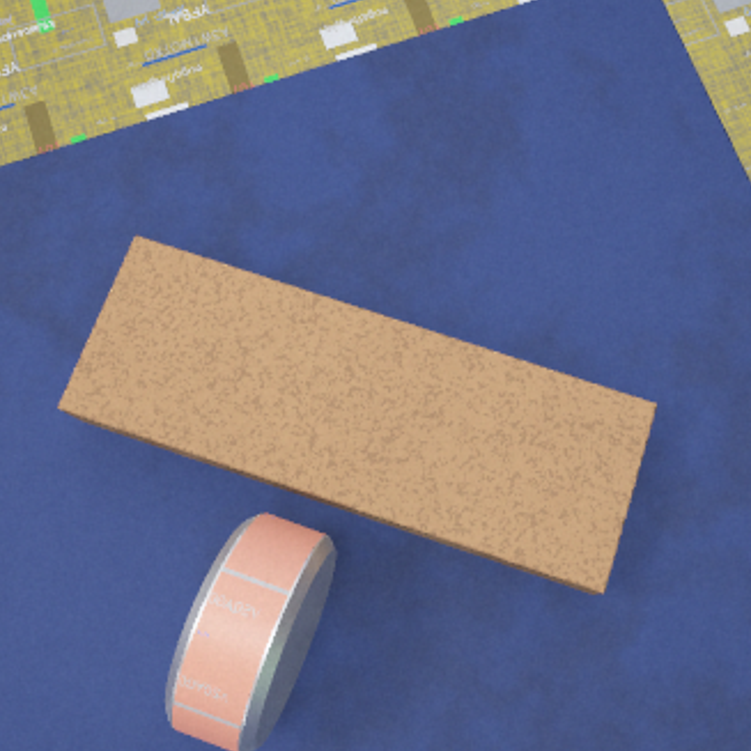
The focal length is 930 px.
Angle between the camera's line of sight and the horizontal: 76°
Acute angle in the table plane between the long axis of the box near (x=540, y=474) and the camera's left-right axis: 20°
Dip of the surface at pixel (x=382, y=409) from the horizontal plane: 0°
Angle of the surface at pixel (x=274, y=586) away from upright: 64°
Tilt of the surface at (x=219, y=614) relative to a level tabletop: 6°
